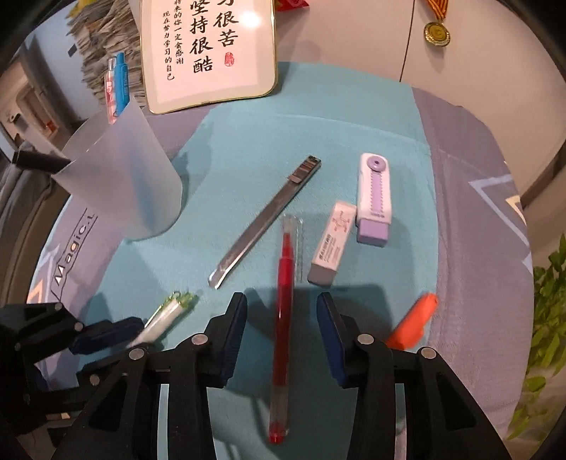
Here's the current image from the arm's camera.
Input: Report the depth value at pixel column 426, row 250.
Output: 132 millimeters
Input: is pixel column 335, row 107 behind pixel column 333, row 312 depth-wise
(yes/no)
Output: Yes
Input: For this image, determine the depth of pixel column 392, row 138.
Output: 180 millimeters
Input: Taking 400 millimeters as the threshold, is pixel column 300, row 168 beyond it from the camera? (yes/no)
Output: No
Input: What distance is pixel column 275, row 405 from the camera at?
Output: 97 millimeters
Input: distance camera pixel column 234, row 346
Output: 82 millimeters
